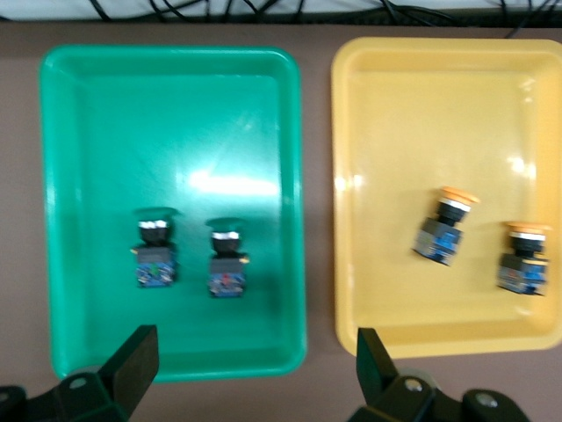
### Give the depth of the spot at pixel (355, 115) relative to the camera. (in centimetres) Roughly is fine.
approx. 37 centimetres

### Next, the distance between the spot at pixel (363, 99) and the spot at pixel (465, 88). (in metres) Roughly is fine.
approx. 0.12 metres

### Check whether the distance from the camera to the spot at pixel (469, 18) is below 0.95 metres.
yes

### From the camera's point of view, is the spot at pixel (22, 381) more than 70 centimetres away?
no

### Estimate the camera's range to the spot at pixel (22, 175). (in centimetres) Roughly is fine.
approx. 35 centimetres

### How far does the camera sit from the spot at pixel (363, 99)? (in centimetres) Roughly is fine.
approx. 37 centimetres

